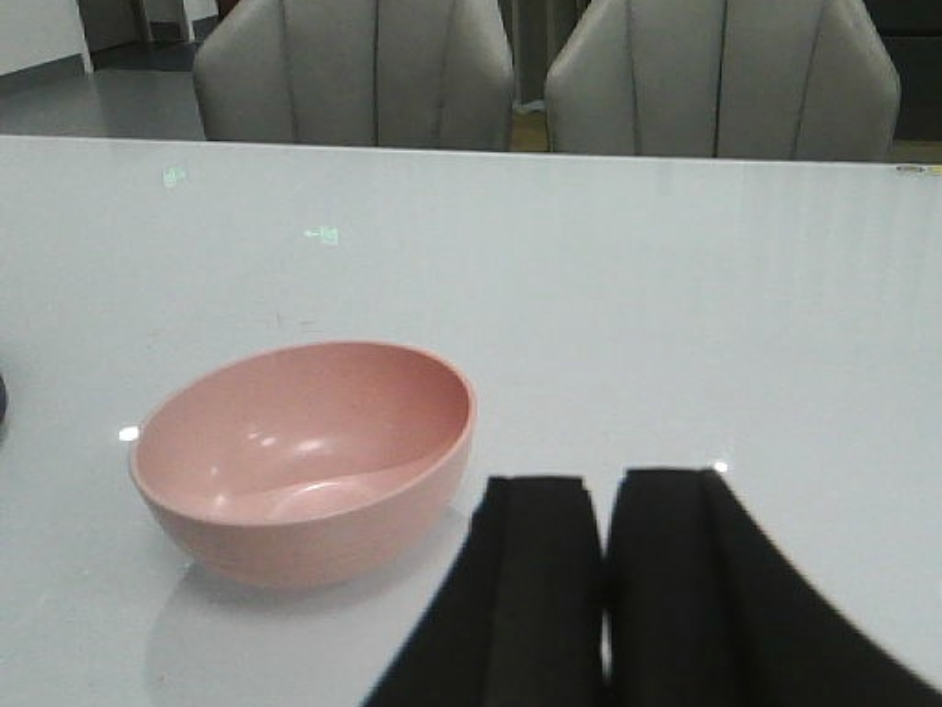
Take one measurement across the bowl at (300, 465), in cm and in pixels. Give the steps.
Physical span ≈ 12.5 cm
Opposite edges: (131, 464), (465, 464)
Span in pixels = 465 − 131 = 334 px
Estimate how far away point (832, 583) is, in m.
0.366
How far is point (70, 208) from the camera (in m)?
0.771
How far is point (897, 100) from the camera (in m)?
1.145
